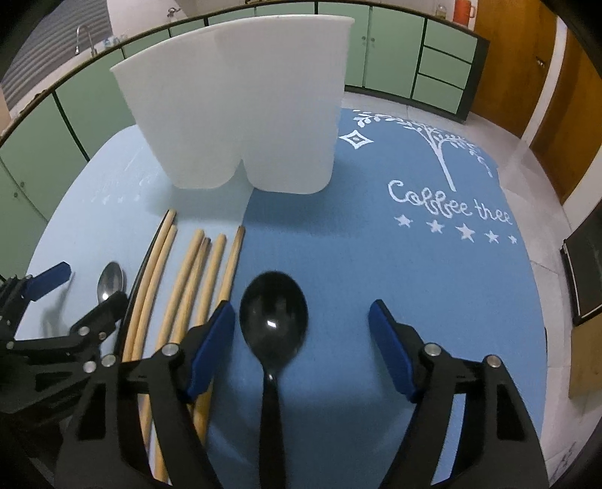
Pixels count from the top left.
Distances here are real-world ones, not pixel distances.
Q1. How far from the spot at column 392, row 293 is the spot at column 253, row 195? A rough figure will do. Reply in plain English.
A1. My estimate is 12 cm.

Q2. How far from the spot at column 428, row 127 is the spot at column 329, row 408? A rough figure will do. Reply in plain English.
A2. My estimate is 30 cm.

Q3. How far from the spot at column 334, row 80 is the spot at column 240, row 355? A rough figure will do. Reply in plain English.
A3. My estimate is 15 cm.

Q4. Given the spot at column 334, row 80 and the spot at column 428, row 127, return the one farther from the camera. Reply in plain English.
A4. That's the spot at column 428, row 127.

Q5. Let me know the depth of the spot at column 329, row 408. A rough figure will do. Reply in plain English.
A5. Around 9 cm.

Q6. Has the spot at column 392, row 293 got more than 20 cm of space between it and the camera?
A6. No

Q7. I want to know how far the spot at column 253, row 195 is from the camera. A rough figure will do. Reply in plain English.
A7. About 17 cm from the camera.

